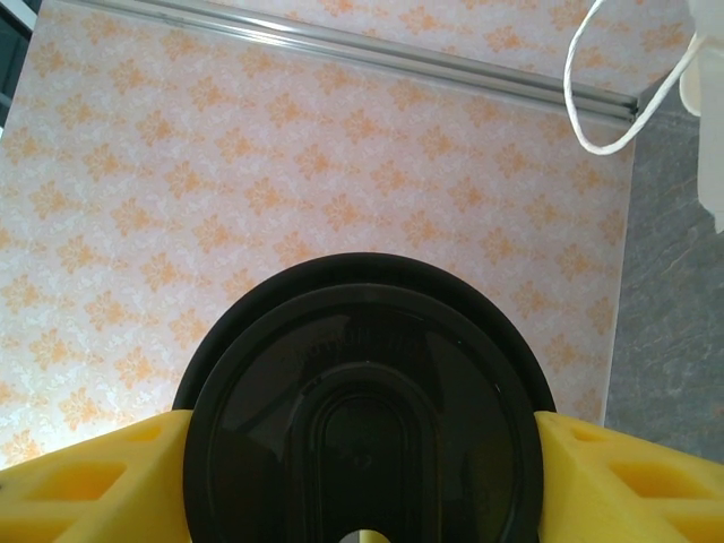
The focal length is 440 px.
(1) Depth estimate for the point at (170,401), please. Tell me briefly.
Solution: About 25 inches.
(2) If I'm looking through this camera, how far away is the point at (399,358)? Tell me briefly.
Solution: Around 3 inches.
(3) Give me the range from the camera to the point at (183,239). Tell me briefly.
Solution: About 26 inches from the camera.
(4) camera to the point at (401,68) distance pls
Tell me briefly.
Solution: Somewhere near 27 inches.
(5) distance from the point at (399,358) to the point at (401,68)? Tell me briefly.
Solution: Somewhere around 27 inches.
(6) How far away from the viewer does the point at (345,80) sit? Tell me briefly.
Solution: Estimated at 28 inches.
